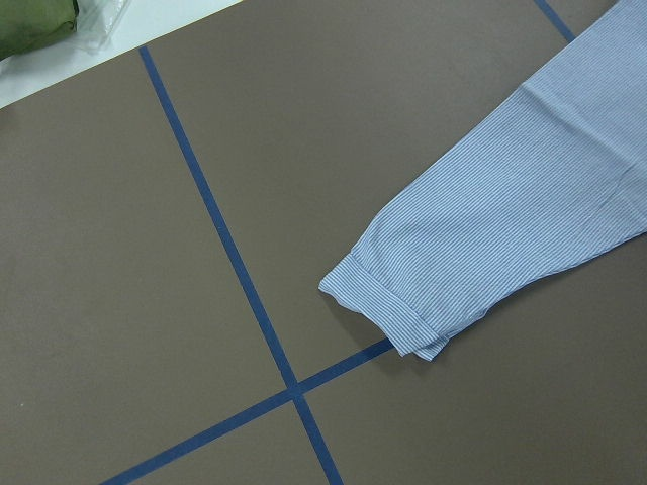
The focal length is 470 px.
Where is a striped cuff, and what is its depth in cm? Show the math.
Pixel: (354, 287)
Edges: (334, 270), (433, 356)
Size in pixels = sqrt((433 - 334)**2 + (356 - 270)**2) = 131 px
True size ~ 11.0 cm
Depth = focal length * true size / size in pixels = 470 * 11.0 / 131 = 39.5 cm
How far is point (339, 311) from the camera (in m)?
0.413
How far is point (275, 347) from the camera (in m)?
0.406
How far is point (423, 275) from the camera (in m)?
0.409
